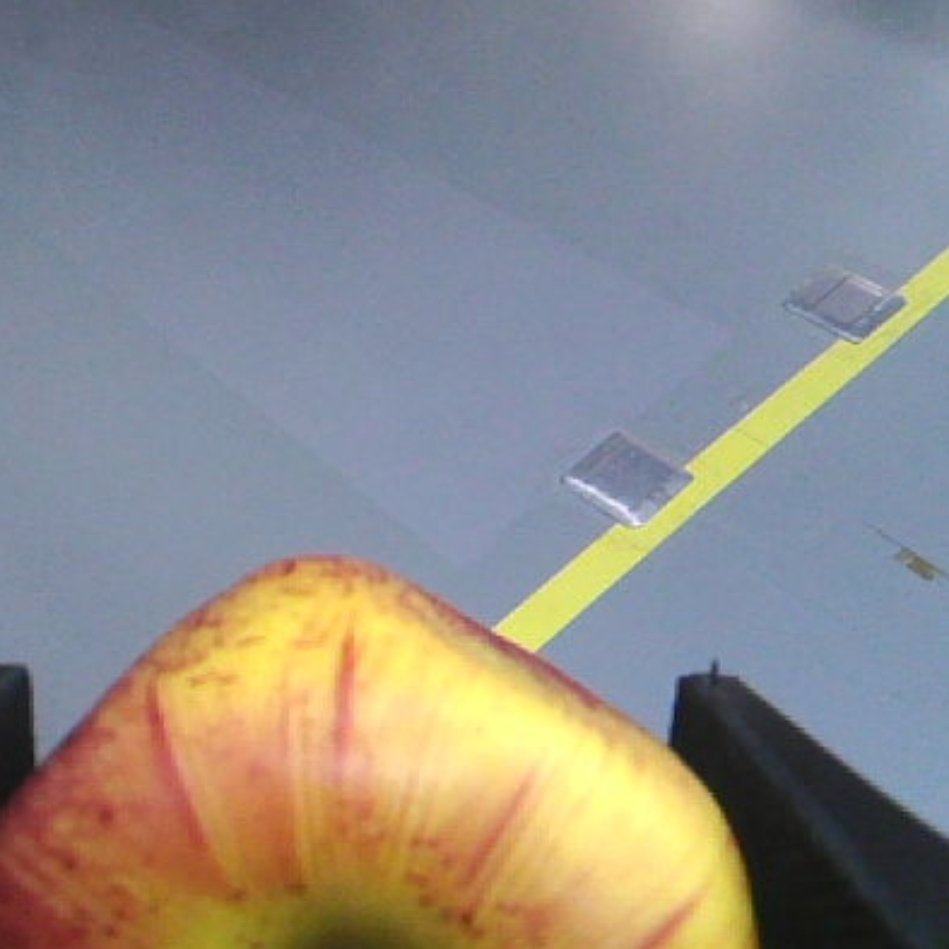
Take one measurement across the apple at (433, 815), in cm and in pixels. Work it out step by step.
Actual span ≈ 5.9 cm
Endpoints: (1, 815), (721, 815)
Span in the image = 721 - 1 = 720 px
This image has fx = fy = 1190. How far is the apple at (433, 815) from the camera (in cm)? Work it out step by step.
Distance = focal length · actual span / span in the image = 1190 · 5.9 / 720 = 9.8 cm
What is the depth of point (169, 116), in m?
2.19
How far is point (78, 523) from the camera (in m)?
1.53
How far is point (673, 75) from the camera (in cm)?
211.3
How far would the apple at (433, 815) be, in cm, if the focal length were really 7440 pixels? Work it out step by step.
Distance = focal length · actual span / span in the image = 7440 · 5.9 / 720 = 61.0 cm
